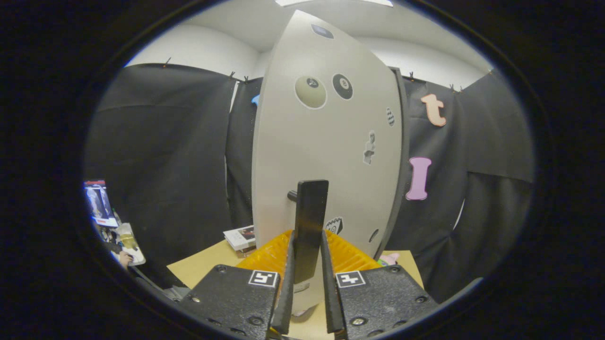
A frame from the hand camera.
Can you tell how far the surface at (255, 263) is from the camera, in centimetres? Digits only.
8.2

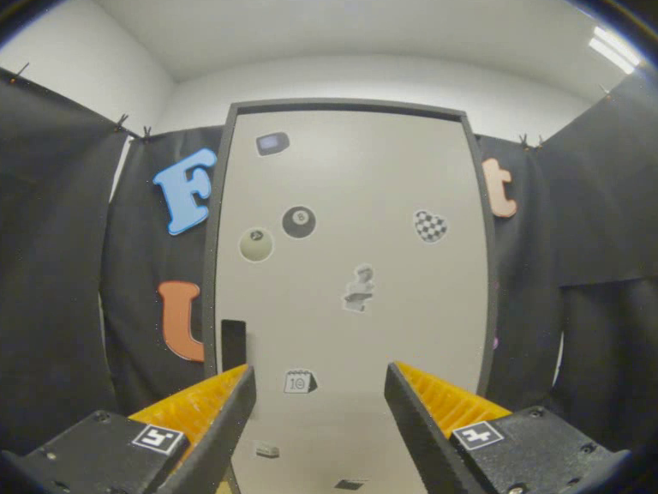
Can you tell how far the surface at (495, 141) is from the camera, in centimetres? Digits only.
104.1

